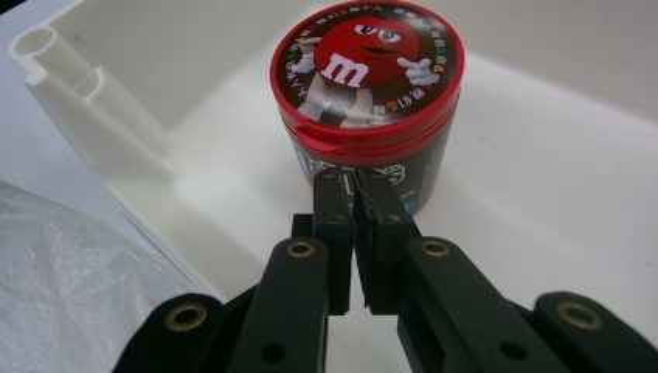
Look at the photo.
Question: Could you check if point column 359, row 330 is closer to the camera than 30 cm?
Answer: yes

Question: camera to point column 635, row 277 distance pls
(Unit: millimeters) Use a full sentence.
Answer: The depth of point column 635, row 277 is 135 mm.

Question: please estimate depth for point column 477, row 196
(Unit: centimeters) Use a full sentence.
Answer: Point column 477, row 196 is at a depth of 16 cm.

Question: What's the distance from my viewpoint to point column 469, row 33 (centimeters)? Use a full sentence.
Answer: Point column 469, row 33 has a depth from the camera of 20 cm.

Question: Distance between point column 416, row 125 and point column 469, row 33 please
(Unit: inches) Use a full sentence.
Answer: The real-world distance between point column 416, row 125 and point column 469, row 33 is approximately 5 in.

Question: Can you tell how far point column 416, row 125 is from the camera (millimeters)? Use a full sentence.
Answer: In camera coordinates, point column 416, row 125 has a depth of 101 mm.

